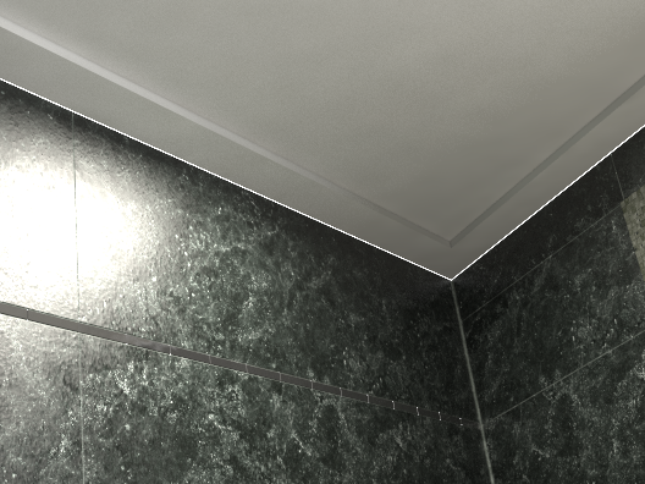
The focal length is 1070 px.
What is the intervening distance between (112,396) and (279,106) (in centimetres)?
93

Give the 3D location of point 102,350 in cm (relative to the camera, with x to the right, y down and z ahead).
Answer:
(-53, 26, 267)

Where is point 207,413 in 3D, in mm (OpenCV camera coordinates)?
(-298, 449, 2884)

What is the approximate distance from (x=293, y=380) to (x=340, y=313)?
41 cm

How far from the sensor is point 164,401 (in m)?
2.77

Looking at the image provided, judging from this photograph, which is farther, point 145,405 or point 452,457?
point 452,457

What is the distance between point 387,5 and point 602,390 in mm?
1542

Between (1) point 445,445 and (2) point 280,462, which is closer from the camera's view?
(2) point 280,462

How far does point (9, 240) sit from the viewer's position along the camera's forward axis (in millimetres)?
2564

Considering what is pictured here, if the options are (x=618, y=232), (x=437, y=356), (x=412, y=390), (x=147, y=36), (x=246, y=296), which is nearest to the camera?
(x=147, y=36)

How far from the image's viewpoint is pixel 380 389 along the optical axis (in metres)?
3.61

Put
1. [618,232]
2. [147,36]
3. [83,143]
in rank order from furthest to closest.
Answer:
[618,232] > [83,143] > [147,36]

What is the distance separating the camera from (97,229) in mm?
2806

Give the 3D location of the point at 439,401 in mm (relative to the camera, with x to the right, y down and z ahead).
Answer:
(426, 579, 3891)

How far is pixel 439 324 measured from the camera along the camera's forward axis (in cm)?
411

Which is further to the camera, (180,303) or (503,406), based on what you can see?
(503,406)

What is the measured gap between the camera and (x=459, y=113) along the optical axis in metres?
3.21

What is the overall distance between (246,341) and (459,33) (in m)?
1.07

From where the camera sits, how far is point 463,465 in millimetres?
3865

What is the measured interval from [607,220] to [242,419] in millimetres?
1390

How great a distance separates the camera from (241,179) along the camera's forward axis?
335 cm

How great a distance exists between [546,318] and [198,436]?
1.47 metres

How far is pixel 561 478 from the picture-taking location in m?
3.63
